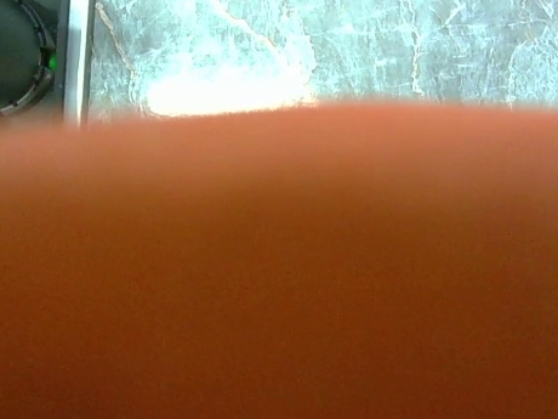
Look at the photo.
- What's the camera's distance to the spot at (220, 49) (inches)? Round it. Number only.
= 11
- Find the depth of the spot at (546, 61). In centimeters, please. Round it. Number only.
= 27
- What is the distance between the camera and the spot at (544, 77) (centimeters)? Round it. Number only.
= 27
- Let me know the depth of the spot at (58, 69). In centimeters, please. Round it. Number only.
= 27
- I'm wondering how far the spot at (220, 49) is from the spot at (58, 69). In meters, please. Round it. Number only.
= 0.09
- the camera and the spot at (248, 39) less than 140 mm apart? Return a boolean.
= False
